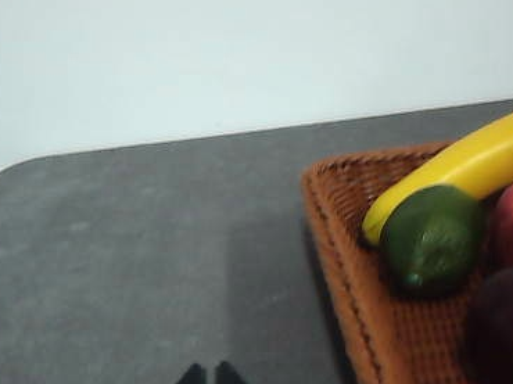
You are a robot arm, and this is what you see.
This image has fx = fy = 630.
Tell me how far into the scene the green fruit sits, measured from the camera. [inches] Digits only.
13.9

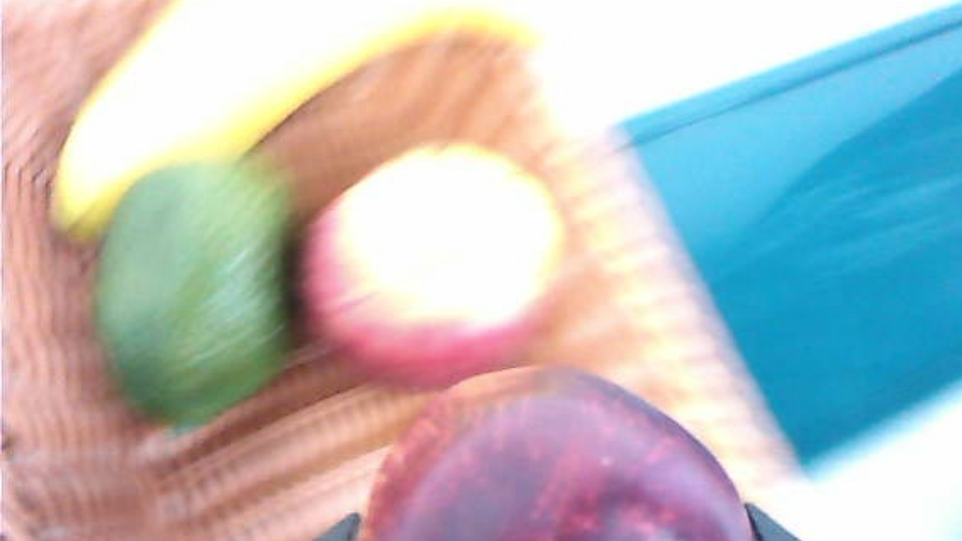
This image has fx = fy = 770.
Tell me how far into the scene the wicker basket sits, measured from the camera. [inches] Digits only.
9.8

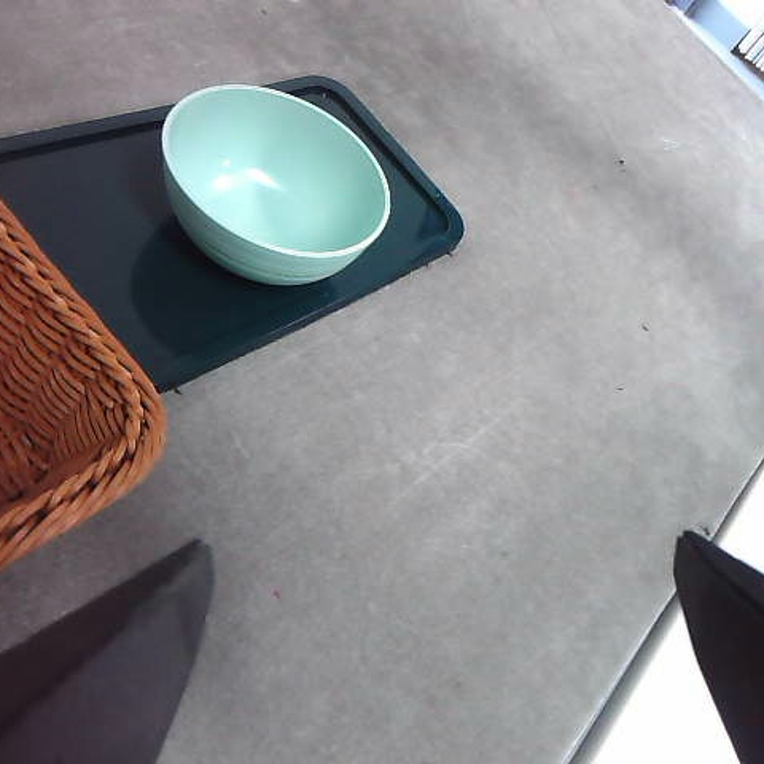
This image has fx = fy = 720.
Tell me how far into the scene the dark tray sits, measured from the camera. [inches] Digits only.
15.4

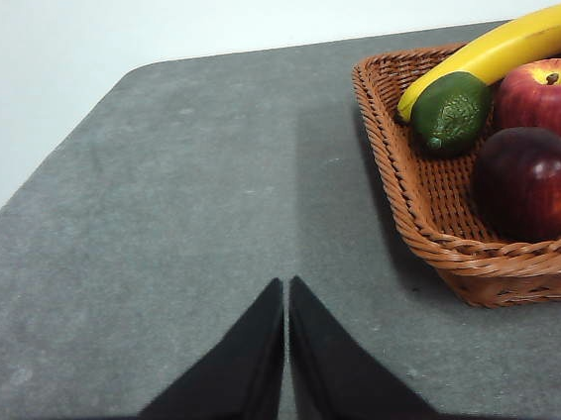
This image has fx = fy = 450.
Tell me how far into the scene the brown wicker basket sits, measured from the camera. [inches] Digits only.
7.9

